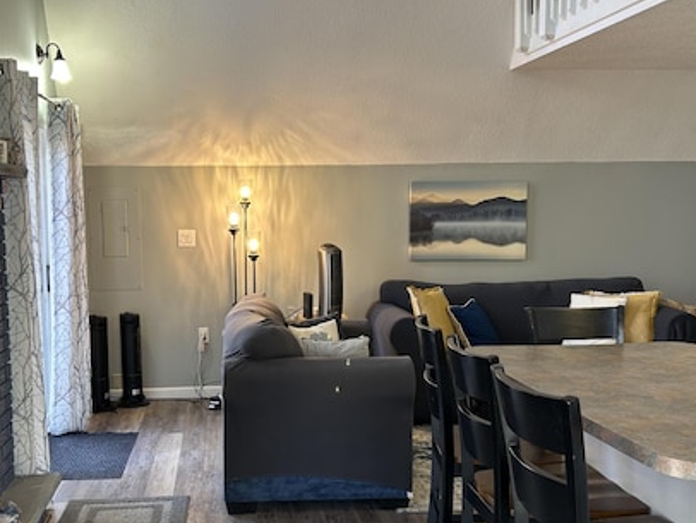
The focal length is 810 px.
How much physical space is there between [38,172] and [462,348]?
2.87m

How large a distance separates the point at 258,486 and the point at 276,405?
400mm

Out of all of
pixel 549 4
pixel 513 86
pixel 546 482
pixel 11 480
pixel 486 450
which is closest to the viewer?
pixel 546 482

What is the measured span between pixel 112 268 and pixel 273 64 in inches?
73.8

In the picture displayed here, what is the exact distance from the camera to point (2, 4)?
12.9 ft

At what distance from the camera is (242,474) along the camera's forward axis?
3.69 metres

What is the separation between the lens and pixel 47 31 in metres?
5.07

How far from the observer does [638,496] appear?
227 cm

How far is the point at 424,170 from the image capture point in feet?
20.3

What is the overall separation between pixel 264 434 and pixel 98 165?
2.96m

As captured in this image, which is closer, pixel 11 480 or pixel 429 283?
pixel 11 480

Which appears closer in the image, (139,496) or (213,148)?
(139,496)

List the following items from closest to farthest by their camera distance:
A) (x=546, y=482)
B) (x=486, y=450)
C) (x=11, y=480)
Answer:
(x=546, y=482) < (x=486, y=450) < (x=11, y=480)

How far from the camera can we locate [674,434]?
1.77 metres

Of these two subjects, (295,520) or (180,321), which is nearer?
(295,520)

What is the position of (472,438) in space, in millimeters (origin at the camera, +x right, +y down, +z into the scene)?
(345, 493, 2280)

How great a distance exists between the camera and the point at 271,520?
365cm

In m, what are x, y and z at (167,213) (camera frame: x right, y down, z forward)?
(-1.33, -0.35, 5.92)

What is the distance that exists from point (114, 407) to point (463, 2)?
3596 millimetres

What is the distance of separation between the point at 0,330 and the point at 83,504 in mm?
934

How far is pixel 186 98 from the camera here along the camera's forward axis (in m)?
5.60

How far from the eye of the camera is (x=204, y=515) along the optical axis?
3692 millimetres

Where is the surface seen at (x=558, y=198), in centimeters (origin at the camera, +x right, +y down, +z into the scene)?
(160, -48, 636)
